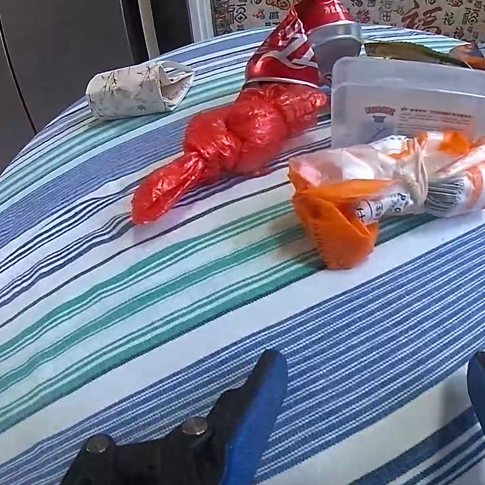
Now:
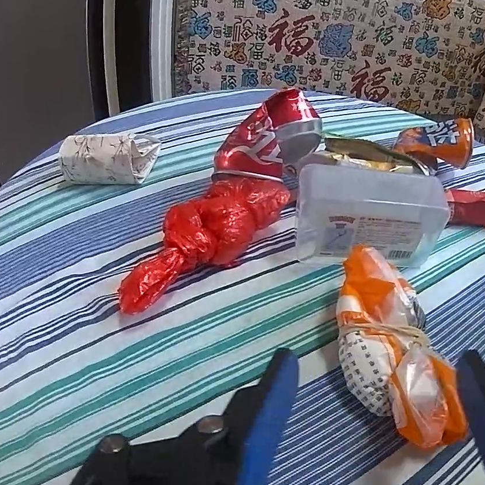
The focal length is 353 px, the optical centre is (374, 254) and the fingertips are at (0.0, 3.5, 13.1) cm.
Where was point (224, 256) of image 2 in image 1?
[251, 162]
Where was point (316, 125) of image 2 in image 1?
[354, 30]
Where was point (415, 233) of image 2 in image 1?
[466, 129]
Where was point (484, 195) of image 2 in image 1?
out of view
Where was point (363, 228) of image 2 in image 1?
[405, 122]
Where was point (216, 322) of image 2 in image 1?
[237, 230]
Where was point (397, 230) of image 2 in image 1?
[445, 125]
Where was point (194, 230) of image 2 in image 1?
[216, 133]
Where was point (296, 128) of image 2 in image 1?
[330, 31]
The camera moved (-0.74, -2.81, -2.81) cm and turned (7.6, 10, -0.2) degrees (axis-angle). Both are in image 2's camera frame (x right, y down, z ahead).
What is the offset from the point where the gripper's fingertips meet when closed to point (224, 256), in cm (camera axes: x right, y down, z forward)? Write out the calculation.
Match in image 1: (251, 162)
Lens distortion: too large to triangulate
Estimated depth ~ 19.3 cm
Right of the camera ~ -8.7 cm
Down from the camera ~ 0.1 cm
From the fingertips = (right, down, depth) - fingertips = (-8.7, 0.1, 19.3) - (0.0, 3.5, 13.1) = (-8.7, -3.4, 6.2) cm
Would the fingertips close on that exact spot? no
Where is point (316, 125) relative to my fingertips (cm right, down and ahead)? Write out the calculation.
Match in image 1: (354, 30)
Lens distortion: too large to triangulate
Estimated depth ~ 23.5 cm
Right of the camera ~ -4.1 cm
Down from the camera ~ -9.1 cm
From the fingertips = (right, down, depth) - fingertips = (-4.1, -9.1, 23.5) - (0.0, 3.5, 13.1) = (-4.1, -12.6, 10.4) cm
Would the fingertips close on that exact spot? no
